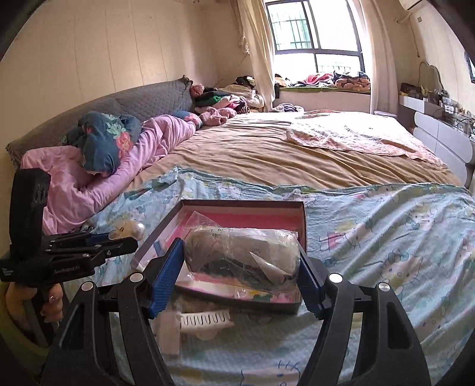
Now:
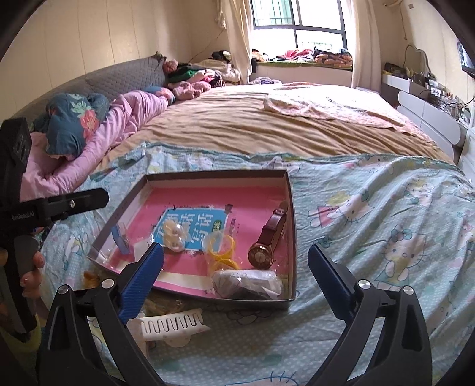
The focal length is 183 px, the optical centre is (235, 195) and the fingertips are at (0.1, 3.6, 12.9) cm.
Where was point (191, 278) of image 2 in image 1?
[220, 286]
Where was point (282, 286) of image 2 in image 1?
[292, 294]
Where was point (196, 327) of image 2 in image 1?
[224, 322]
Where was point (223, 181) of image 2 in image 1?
[249, 209]
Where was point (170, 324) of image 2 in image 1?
[204, 319]
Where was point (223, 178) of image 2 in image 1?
[249, 207]
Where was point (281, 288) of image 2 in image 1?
[291, 295]
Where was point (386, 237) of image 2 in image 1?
[383, 259]
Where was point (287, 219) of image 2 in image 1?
[301, 242]
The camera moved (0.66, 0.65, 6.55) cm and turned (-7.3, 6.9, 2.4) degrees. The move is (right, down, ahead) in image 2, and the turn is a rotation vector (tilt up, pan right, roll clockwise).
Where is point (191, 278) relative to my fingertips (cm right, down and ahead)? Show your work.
Same point in image 1: (220, 286)
Lens distortion: too large to triangulate
Depth by eye ≈ 21.5 cm
Right of the camera ≈ -5.8 cm
Down from the camera ≈ 10.7 cm
Offset = (right, down, depth) − fingertips = (-5.8, 10.7, 21.5) − (0.1, 3.6, 12.9) = (-5.9, 7.1, 8.6) cm
Between the fingers? no
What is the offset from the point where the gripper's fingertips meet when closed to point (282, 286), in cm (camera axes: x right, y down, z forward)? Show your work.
Same point in image 1: (292, 294)
Lens distortion: too large to triangulate
Depth by eye ≈ 17.7 cm
Right of the camera ≈ 5.1 cm
Down from the camera ≈ 10.0 cm
Offset = (right, down, depth) − fingertips = (5.1, 10.0, 17.7) − (0.1, 3.6, 12.9) = (5.0, 6.4, 4.8) cm
Between the fingers? no
